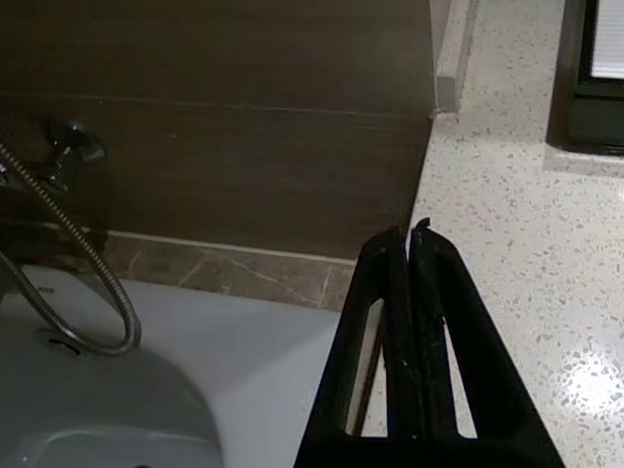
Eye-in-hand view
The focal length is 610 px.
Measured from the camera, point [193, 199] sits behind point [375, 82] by 22 cm.
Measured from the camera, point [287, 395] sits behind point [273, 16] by 17 cm.
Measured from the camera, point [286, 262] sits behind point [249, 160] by 15 cm.
